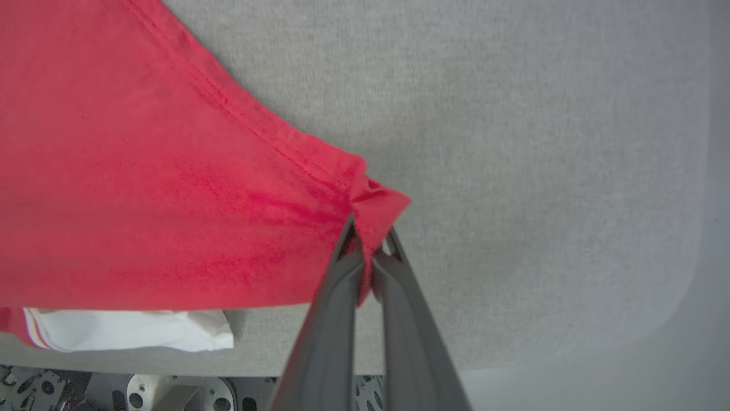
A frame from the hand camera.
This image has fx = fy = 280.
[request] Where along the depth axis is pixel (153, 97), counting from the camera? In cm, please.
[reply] 16.2 centimetres
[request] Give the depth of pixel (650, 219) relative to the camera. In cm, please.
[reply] 18.1 centimetres
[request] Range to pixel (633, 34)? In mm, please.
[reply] 167 millimetres
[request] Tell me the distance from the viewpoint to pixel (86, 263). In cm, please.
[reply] 16.7 centimetres
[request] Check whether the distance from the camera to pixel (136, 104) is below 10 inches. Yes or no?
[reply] Yes
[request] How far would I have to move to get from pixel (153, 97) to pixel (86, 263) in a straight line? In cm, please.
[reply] 11.2 centimetres
